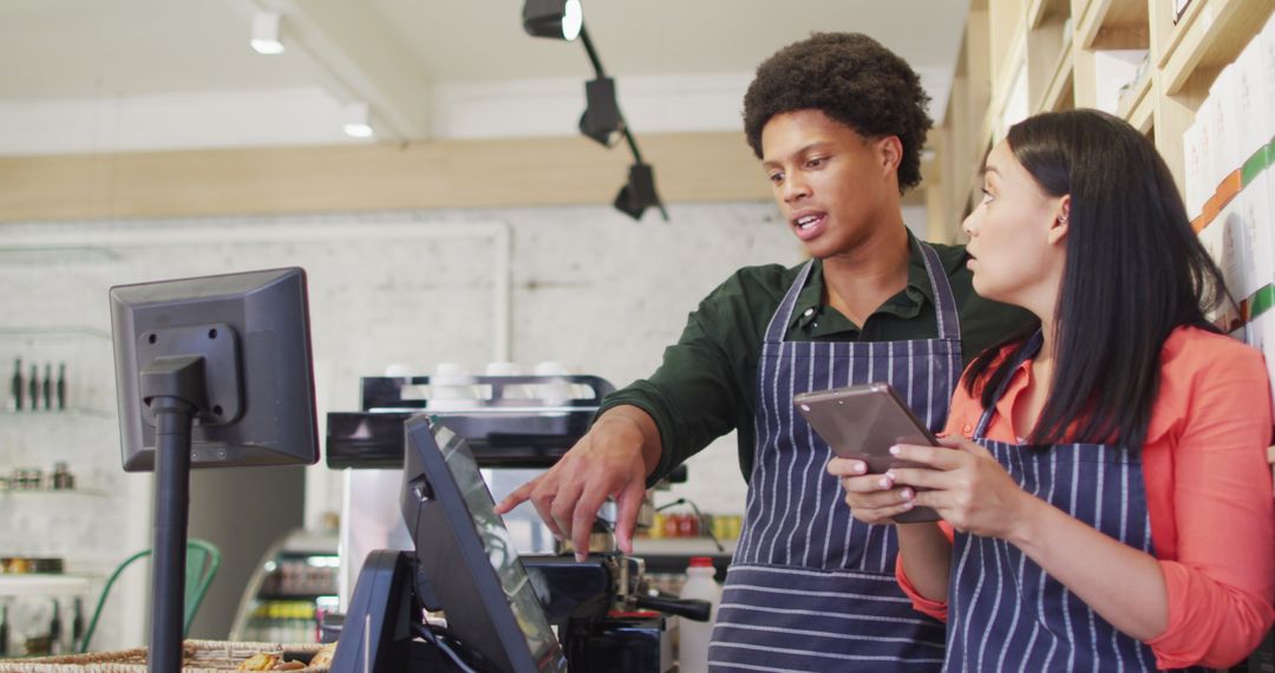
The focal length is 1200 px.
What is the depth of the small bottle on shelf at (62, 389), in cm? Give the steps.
Opposite edges: (61, 363), (61, 410)
Physical span ≈ 25.1 cm
Span in the image = 410 − 363 = 47 px
Depth = focal length × physical span / span in the image = 1200 × 25.1 / 47 = 640.9 cm
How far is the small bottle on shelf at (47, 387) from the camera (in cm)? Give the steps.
Opposite edges: (46, 363), (47, 411)
Physical span ≈ 25.0 cm
Span in the image = √((47 − 46)² + (411 − 363)²) = 48 px
Depth = focal length × physical span / span in the image = 1200 × 25.0 / 48 = 625.0 cm
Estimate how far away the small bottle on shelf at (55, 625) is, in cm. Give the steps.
Opposite edges: (57, 599), (52, 651)
Physical span ≈ 26.5 cm
Span in the image = √((57 − 52)² + (651 − 599)²) = 52 px
Depth = focal length × physical span / span in the image = 1200 × 26.5 / 52 = 611.5 cm
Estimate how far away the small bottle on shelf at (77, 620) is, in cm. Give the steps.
Opposite edges: (78, 595), (76, 651)
Physical span ≈ 28.7 cm
Span in the image = √((78 − 76)² + (651 − 595)²) = 56 px
Depth = focal length × physical span / span in the image = 1200 × 28.7 / 56 = 615.0 cm
